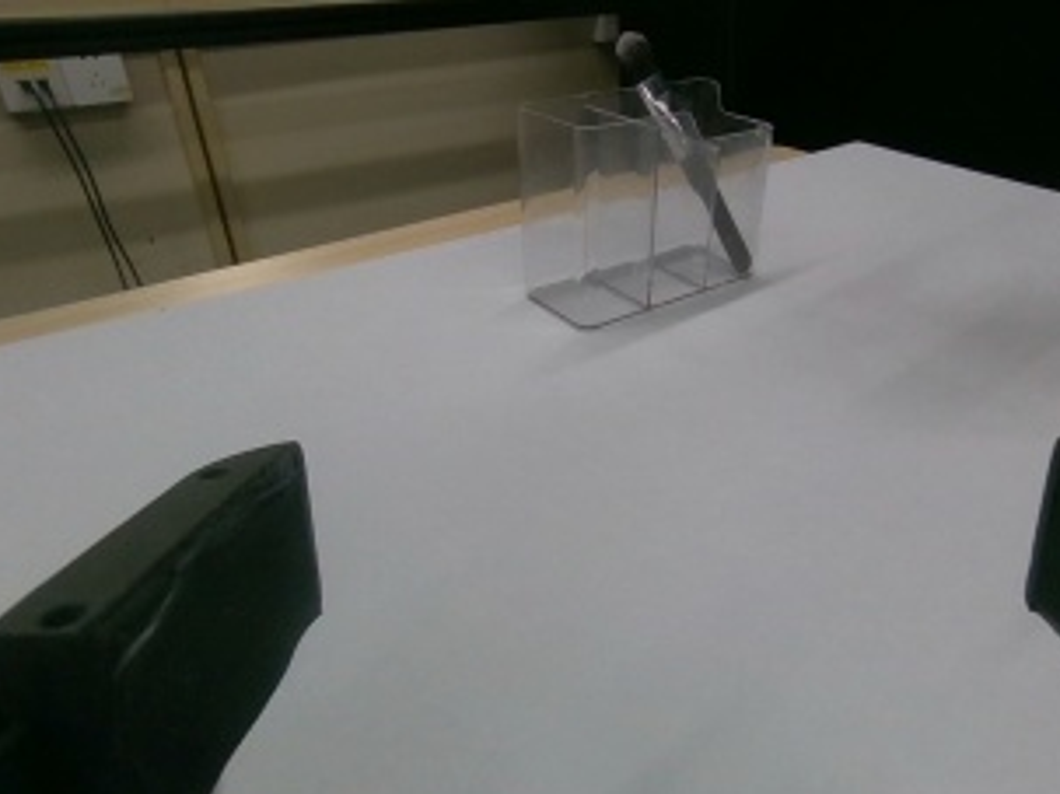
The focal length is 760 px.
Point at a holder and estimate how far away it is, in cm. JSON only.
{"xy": [641, 201], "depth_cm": 36.7}
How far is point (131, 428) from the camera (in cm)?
31.2
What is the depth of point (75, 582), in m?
0.063
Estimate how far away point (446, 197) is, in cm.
165.8
